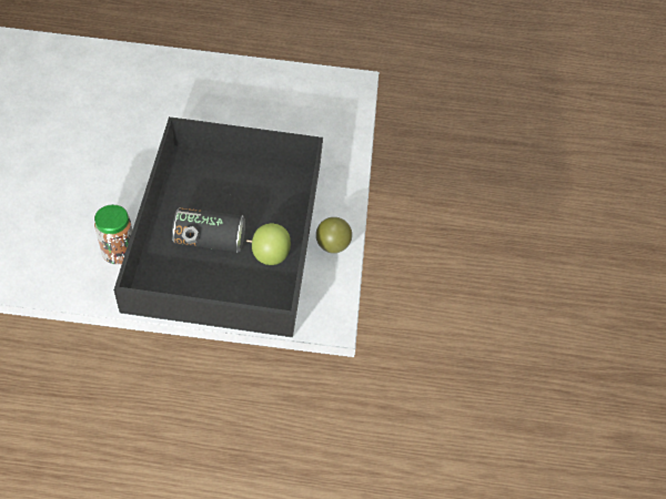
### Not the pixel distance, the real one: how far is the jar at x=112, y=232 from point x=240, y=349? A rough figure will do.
Approximately 1.0 metres.

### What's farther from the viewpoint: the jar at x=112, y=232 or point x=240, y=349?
Point x=240, y=349 is the farther one.

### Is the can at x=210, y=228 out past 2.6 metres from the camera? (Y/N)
N

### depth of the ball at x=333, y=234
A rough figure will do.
About 1.4 metres from the camera.

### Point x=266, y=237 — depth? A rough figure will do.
Its depth is about 1.4 metres.

